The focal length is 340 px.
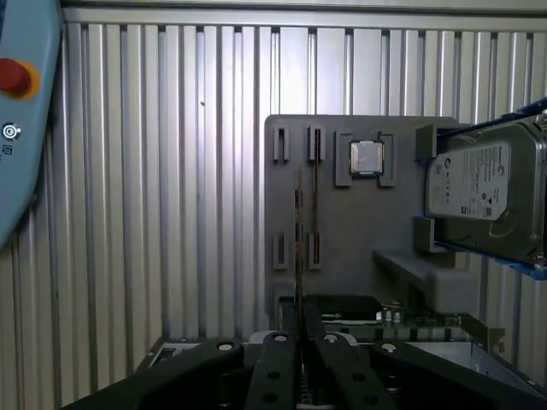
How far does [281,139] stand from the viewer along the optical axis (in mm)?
341

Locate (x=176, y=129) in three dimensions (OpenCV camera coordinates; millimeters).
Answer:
(-103, -84, 353)

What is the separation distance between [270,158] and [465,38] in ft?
0.807

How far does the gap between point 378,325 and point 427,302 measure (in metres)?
0.067

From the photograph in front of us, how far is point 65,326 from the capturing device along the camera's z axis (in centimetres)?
36.2

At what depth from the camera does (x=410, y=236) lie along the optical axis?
1.182ft

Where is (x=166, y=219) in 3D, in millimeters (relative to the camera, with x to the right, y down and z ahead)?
(-115, 12, 359)

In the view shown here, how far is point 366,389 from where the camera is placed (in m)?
0.079

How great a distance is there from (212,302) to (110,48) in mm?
288

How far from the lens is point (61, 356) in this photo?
36.5 cm

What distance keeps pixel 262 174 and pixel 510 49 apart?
300 millimetres

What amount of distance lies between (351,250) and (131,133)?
26.3 cm

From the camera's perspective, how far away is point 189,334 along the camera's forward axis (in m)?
0.367

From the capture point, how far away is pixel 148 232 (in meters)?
0.359

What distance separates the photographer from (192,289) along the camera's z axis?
1.195 ft

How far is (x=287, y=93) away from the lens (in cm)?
35.5

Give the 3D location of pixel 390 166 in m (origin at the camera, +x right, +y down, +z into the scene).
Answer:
(0.119, -0.043, 0.347)
